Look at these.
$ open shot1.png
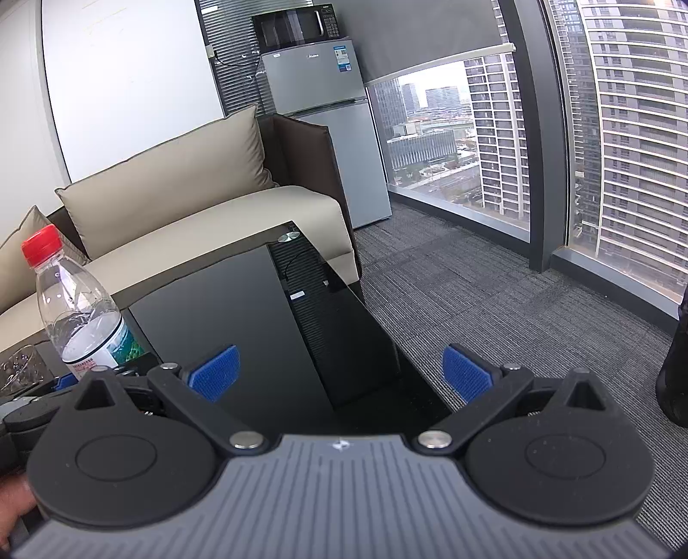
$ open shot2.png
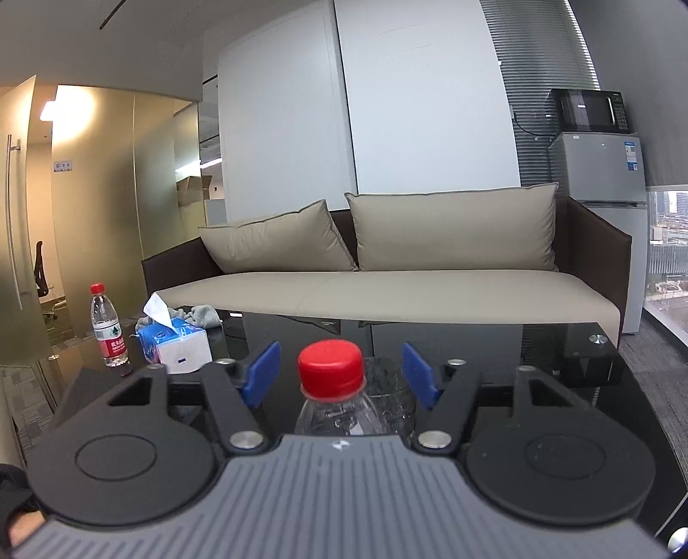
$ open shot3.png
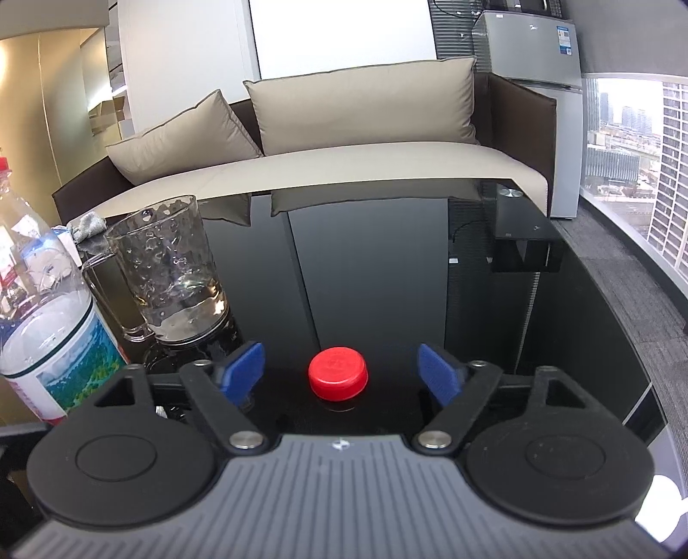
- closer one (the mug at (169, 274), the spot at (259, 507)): spot at (259, 507)
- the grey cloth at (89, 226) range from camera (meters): 0.632
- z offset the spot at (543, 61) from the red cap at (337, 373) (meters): 0.909
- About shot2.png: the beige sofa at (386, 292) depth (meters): 1.142
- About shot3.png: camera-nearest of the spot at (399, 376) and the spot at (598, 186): spot at (399, 376)
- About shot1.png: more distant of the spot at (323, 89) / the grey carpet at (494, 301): spot at (323, 89)
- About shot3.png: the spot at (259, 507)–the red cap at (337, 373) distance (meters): 0.140
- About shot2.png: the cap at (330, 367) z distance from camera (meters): 0.123
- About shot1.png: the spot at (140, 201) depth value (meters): 1.156
